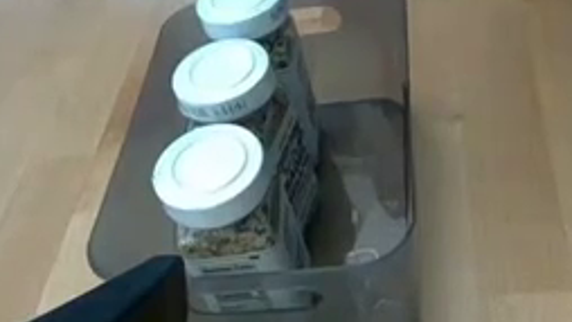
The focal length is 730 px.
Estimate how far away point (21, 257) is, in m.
0.420
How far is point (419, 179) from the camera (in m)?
0.409
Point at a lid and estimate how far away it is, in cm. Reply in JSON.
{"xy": [210, 181], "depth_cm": 27.8}
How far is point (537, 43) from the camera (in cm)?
47.2
